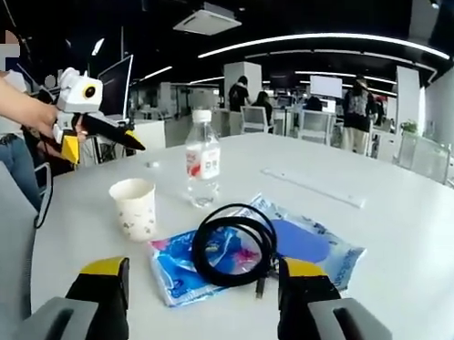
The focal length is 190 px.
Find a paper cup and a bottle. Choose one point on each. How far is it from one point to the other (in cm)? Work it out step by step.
Paper cup: at (142, 210), depth ≈ 24.0 cm
Bottle: at (203, 149), depth ≈ 31.1 cm
Gap across the image ≈ 12.0 cm
Depth gap = 31.1 − 24.0 = 7.1 cm
Distance = √(gap across the image² + depth gap²) = √(12.0² + 7.1²) = 13.9 cm
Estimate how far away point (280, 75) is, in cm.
310.7
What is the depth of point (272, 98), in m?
3.402
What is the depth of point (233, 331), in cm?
13.5
